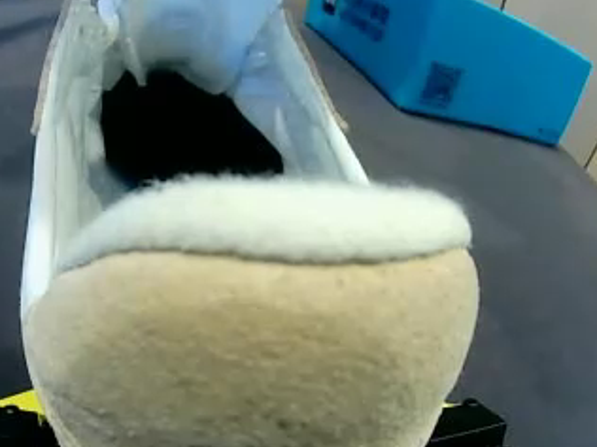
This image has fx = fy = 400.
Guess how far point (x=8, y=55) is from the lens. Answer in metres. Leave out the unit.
0.333

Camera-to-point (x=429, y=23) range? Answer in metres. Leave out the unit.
0.340

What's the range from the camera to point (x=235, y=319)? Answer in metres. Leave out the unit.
0.043

